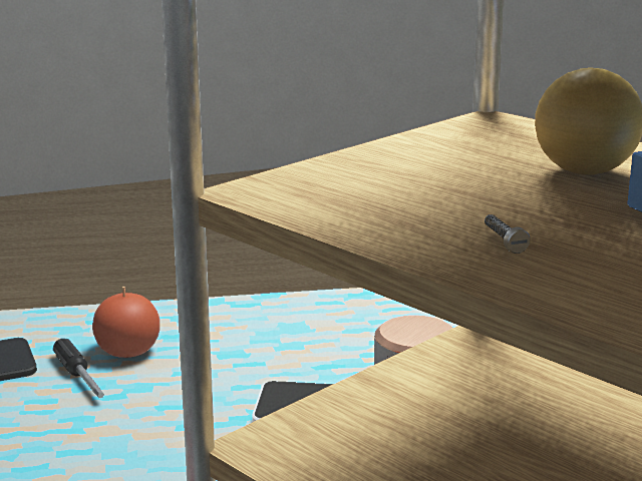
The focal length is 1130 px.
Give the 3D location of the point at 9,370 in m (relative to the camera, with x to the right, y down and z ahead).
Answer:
(-0.296, 0.124, 1.071)

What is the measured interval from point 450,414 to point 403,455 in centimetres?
5.6

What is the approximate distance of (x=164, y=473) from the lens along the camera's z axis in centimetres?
91.9

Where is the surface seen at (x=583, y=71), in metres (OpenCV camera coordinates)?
(0.137, -0.088, 0.595)

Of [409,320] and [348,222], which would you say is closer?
[348,222]

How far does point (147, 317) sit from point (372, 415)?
0.465m

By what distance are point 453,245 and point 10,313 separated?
806mm

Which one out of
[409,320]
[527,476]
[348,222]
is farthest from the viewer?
[409,320]

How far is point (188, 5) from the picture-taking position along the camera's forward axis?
0.545m

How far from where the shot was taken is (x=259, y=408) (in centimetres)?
100.2

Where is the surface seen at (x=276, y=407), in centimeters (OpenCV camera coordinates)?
(-4.0, 14.8, 100.4)

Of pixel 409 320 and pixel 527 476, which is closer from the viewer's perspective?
pixel 527 476

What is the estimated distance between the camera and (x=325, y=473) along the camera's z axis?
61.4cm

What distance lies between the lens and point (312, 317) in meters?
1.203

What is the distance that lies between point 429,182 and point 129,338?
21.75 inches

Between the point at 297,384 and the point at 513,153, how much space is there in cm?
45.3

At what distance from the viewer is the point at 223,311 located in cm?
121.8

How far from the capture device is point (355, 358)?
3.649 feet

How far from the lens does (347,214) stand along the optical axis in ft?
1.817

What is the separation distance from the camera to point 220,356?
111.7cm

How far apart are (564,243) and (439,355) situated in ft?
0.801

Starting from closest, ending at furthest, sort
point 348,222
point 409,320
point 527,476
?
point 348,222 < point 527,476 < point 409,320
